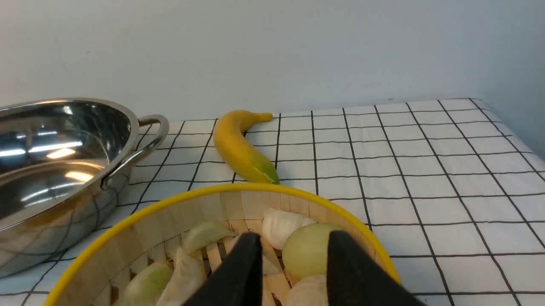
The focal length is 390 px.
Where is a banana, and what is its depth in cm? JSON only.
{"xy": [243, 157], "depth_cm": 40.8}
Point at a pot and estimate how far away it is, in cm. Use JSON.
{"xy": [69, 137], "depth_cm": 44.4}
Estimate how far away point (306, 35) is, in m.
0.506
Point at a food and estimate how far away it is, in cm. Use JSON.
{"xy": [305, 247], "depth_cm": 26.2}
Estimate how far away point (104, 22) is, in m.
0.494
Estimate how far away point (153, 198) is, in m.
0.405
